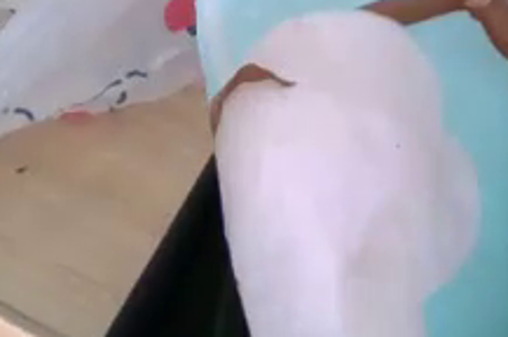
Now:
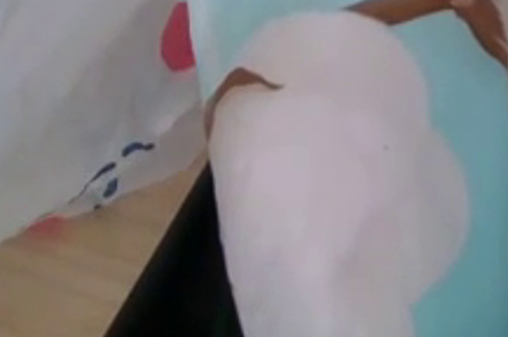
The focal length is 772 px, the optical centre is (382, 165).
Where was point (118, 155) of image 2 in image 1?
[123, 76]
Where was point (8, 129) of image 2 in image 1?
[59, 48]
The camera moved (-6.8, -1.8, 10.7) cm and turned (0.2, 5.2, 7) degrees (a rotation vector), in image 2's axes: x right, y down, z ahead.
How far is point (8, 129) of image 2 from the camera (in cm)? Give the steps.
Same point in image 1: (59, 48)
Lens distortion: small
With the camera's turn undone = (59, 48) rotated by (-0.2, -5.2, -7) degrees = (-39, 92)
Parallax in x = -39 − 8 = -47 px
Pixels from centre = -39 − 382 = -421 px
Depth = (focal length × move right − pixels from centre × move ahead) ÷ parallax = (772 × (-6.8) − (-421) × 10.7) ÷ (-47) = (-5249.6 − (-4504.7)) ÷ (-47) = -744.9 ÷ (-47) = 15.8 cm
